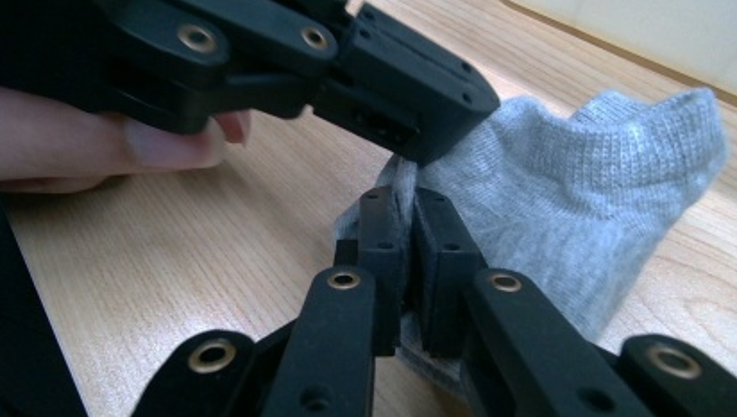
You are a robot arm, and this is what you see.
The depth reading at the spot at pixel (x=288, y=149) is 0.149m.
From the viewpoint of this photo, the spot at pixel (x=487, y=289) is 0.064m away.
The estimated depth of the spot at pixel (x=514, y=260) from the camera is 0.076m.
